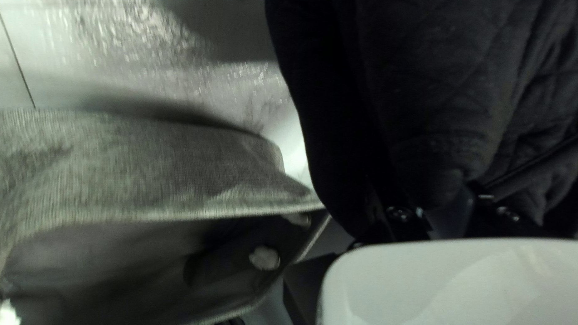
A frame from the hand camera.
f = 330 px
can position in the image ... Not in this picture
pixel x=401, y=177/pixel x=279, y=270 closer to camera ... Pixel x=401, y=177
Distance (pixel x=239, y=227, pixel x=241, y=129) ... 16.0 cm
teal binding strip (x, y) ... Teal binding strip not found
